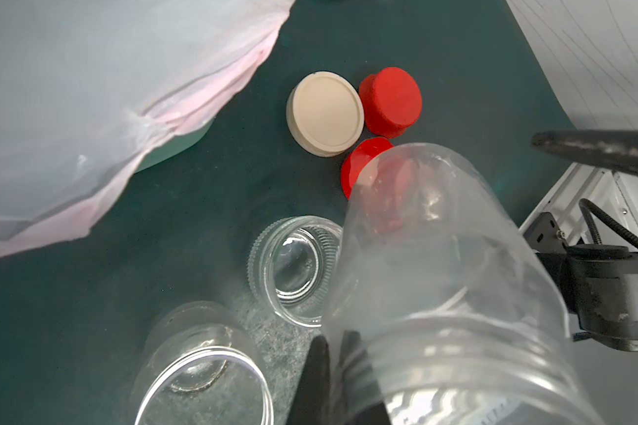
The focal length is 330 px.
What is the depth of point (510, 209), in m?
0.45
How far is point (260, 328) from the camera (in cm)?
28.7
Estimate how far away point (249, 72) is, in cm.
12.4
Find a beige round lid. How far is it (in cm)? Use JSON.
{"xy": [325, 107], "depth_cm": 32.8}
